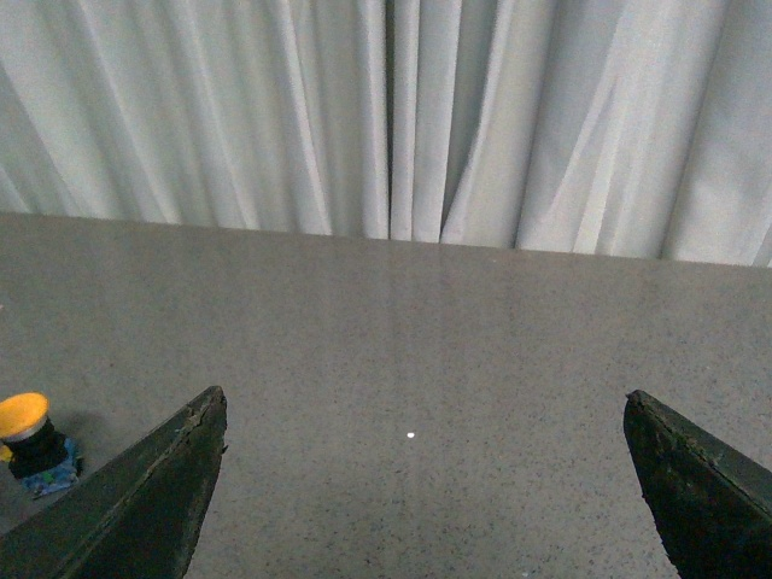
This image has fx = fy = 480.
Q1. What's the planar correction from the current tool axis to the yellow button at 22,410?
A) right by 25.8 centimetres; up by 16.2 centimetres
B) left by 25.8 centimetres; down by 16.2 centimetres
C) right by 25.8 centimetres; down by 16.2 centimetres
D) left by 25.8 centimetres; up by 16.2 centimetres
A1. B

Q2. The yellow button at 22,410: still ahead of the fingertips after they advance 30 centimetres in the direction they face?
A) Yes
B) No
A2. B

